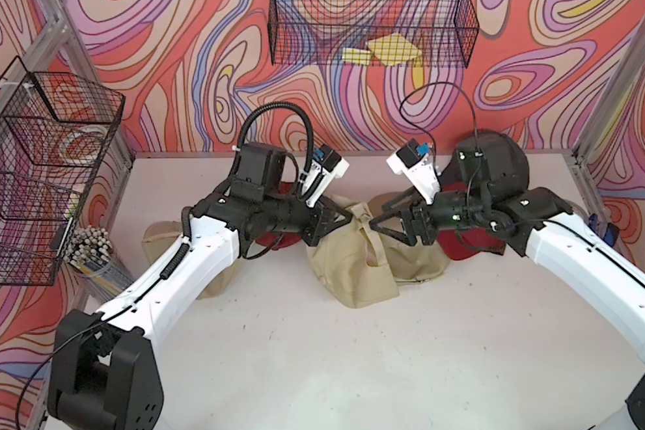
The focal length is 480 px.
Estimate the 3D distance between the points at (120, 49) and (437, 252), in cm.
80.4
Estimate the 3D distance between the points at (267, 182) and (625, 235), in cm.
88.2
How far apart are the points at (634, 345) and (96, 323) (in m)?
0.53
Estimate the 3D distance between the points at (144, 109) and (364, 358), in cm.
77.9
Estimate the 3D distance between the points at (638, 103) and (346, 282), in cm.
77.1
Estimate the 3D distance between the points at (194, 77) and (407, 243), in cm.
67.6
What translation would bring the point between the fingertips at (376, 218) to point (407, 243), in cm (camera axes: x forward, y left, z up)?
-6.0, -4.0, -3.6
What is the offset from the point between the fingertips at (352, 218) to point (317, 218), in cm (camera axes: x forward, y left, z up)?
-9.1, 5.6, 0.5
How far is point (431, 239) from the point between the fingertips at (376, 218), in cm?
10.8
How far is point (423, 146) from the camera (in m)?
0.69
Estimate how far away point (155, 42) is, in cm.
103.3
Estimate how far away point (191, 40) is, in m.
1.03
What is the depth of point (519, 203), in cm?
59.5
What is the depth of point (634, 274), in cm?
50.3
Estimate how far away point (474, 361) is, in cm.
89.8
